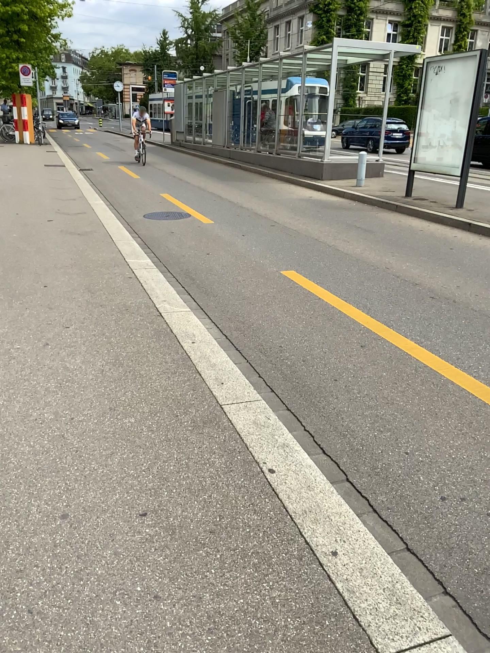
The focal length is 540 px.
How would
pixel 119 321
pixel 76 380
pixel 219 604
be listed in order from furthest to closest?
pixel 119 321 > pixel 76 380 > pixel 219 604

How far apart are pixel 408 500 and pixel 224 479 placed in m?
0.79

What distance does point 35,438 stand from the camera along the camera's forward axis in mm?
2430

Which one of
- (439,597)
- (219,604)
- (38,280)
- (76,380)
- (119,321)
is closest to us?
(219,604)

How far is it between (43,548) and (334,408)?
1.71 meters

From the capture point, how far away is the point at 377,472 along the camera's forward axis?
2486 mm

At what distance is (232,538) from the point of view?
192cm

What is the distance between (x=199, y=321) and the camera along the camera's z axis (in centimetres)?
411

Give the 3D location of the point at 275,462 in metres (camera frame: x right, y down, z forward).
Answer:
(0.13, 0.60, 2.38)

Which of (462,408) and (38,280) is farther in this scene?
(38,280)

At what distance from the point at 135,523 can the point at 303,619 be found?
69 cm

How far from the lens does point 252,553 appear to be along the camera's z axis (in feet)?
6.10

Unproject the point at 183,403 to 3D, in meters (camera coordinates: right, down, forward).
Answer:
(-0.32, 0.41, 2.82)

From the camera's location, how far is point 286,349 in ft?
12.4

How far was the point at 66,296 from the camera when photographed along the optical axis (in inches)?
170

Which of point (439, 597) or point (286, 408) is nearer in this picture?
point (439, 597)

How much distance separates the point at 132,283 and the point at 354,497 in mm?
3066

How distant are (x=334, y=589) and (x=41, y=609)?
2.96ft

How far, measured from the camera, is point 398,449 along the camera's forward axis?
8.71ft

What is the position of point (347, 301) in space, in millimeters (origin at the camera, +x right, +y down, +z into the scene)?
(888, -207, 4766)

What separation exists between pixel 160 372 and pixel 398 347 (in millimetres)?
1711

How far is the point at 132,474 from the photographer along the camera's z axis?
222 centimetres
